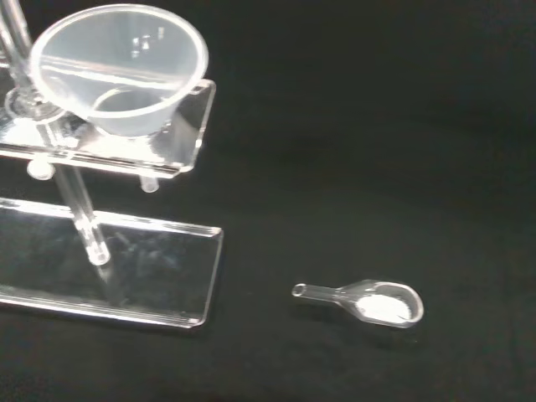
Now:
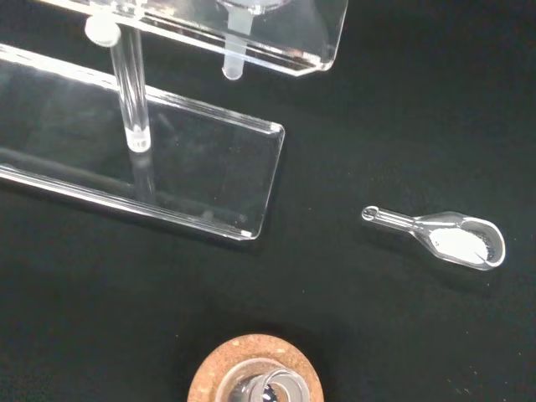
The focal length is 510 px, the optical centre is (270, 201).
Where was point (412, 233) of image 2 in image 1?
[338, 302]
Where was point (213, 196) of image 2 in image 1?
[164, 293]
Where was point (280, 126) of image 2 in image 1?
[219, 229]
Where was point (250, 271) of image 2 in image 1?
[199, 353]
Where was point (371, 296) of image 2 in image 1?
[308, 362]
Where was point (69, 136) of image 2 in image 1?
[44, 260]
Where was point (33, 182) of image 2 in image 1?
[17, 301]
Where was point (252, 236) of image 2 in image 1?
[198, 322]
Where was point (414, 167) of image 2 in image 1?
[338, 247]
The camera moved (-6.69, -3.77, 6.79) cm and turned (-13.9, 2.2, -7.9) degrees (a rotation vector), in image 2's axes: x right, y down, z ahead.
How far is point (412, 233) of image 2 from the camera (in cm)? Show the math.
In image 1: (338, 302)
Lens distortion: small
Corrected for the turn = (338, 302) rotated by (13.9, -2.2, 7.9) degrees = (311, 184)
Disparity in x = 311 - 412 = -101 px
Pixels from centre = 311 - 270 = 41 px
Depth = (focal length * move right - pixels from centre * move ahead) / disparity = (510 * (-6.69) - 41 * 6.79) / (-101) = (-3411.9 - 278.39) / (-101) = -3690.29 / (-101) = 36.5 cm
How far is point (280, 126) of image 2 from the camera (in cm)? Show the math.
In image 1: (219, 229)
Lens distortion: small
Corrected for the turn = (219, 229) rotated by (13.9, -2.2, 7.9) degrees = (203, 95)
Disparity in x = 203 - 280 = -77 px
Pixels from centre = 203 - 270 = -67 px
Depth = (focal length * move right - pixels from centre * move ahead) / disparity = (510 * (-6.69) - (-67) * 6.79) / (-77) = (-3411.9 - (-454.93)) / (-77) = -2956.97 / (-77) = 38.4 cm
